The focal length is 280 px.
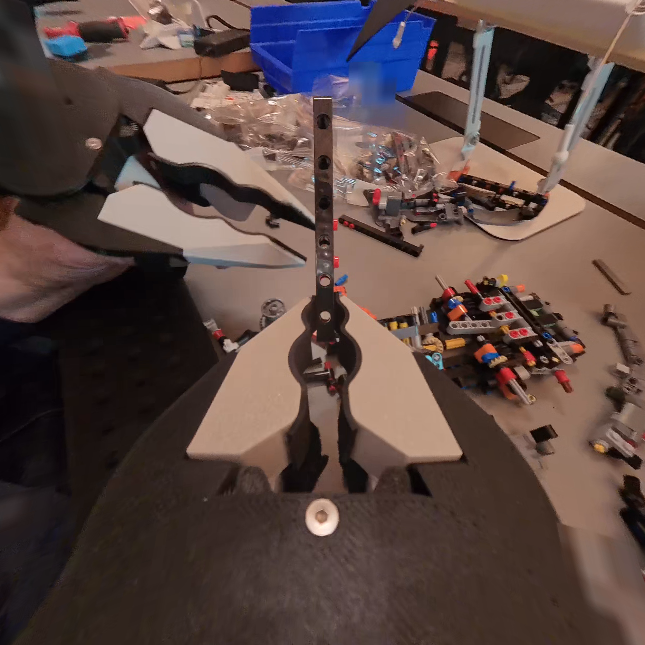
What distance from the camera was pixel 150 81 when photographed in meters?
0.511

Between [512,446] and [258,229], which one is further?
[258,229]

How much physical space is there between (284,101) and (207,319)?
0.370 m

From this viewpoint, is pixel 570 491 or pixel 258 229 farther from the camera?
pixel 258 229

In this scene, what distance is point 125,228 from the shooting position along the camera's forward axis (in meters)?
0.139

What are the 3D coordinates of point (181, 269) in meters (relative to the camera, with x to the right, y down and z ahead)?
(-0.134, -0.050, 0.265)

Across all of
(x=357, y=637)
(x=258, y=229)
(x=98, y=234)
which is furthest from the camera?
(x=258, y=229)

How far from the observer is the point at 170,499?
0.181 ft

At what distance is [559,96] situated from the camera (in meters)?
1.845

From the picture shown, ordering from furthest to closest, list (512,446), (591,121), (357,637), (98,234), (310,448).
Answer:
(591,121) > (310,448) > (98,234) > (512,446) > (357,637)

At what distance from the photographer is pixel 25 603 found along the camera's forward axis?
207mm

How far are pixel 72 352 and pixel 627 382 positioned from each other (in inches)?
16.11

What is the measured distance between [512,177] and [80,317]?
1.730 ft

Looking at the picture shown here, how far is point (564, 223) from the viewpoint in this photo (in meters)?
0.339

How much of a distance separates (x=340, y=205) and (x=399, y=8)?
273 mm

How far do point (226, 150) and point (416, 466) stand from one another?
0.175 metres

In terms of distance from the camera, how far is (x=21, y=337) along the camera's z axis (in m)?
0.251

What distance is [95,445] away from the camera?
6.71 inches

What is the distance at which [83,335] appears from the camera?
21.3 cm

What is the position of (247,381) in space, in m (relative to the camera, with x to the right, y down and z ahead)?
(-0.022, 0.018, 0.082)

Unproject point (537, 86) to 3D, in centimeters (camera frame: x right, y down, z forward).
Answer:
(125.3, -137.1, 162.0)

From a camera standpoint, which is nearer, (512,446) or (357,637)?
(357,637)

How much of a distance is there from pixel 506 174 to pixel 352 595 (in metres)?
0.495
